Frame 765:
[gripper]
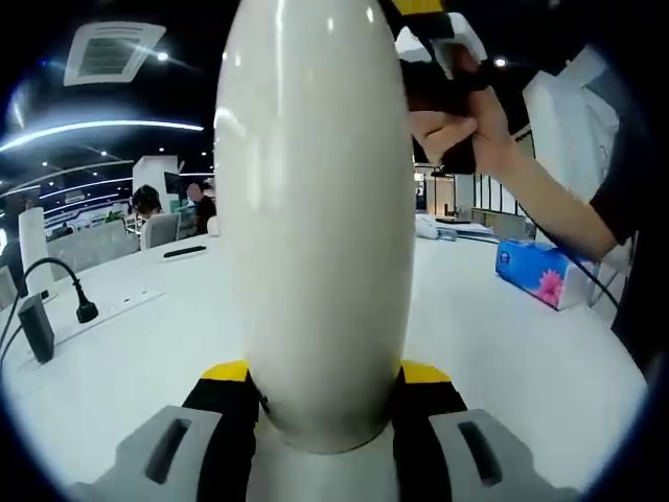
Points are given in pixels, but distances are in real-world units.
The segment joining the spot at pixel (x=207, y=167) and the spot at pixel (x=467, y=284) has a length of 5809 millimetres.
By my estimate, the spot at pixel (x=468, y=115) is 121 millimetres from the camera.
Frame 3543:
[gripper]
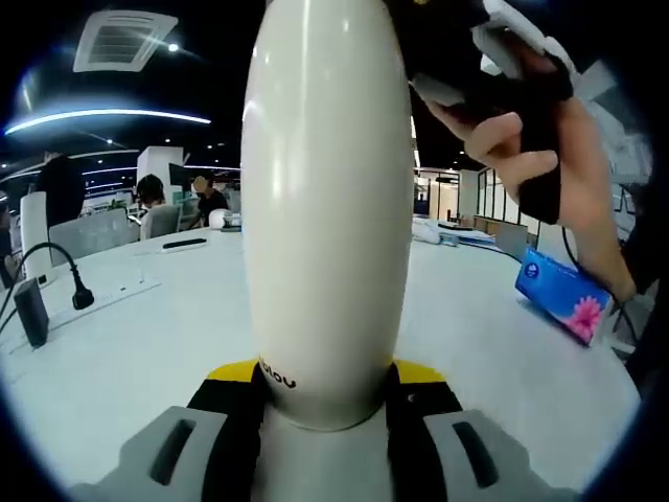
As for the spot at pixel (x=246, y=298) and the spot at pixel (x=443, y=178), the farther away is the spot at pixel (x=443, y=178).
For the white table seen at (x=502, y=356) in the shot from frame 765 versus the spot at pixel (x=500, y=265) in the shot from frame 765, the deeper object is the spot at pixel (x=500, y=265) in the shot from frame 765.
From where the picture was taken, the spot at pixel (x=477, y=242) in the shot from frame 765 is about 483 millimetres away.
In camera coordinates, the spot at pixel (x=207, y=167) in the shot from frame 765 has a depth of 4456 millimetres.
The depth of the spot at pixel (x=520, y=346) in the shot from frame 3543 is 125 millimetres.
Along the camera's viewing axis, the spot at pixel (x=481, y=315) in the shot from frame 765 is 165 millimetres out.
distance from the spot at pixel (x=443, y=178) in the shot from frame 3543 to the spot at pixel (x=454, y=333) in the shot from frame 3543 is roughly 5868 millimetres
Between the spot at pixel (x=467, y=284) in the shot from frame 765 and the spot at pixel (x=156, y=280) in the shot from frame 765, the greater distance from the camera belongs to the spot at pixel (x=156, y=280) in the shot from frame 765.
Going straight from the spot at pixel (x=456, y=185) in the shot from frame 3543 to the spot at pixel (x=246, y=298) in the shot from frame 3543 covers 6043 millimetres.
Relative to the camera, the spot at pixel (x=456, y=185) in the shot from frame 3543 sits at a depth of 4989 millimetres.
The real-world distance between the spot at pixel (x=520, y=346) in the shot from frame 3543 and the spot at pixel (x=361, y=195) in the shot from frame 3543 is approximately 178 millimetres.
